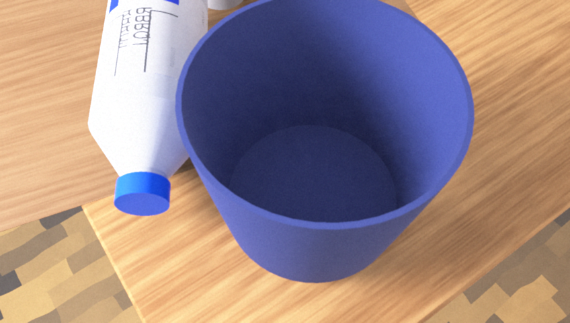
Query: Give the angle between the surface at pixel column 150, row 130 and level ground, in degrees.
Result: 38
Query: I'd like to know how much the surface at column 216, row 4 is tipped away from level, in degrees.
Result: 86
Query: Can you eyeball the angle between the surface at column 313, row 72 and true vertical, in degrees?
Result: 6
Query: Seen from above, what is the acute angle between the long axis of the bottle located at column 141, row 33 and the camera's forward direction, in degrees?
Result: 4
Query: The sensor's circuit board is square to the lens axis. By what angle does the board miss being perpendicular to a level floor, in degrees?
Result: 60
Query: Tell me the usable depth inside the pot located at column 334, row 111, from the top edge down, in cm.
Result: 10.4
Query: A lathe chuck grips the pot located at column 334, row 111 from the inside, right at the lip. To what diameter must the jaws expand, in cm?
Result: 12.8
